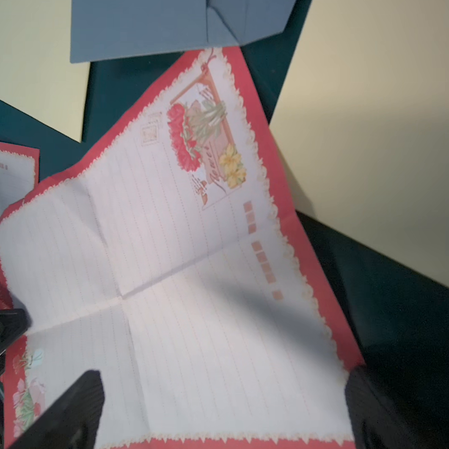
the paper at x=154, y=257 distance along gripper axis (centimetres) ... 7
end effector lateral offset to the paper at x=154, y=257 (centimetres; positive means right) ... -3
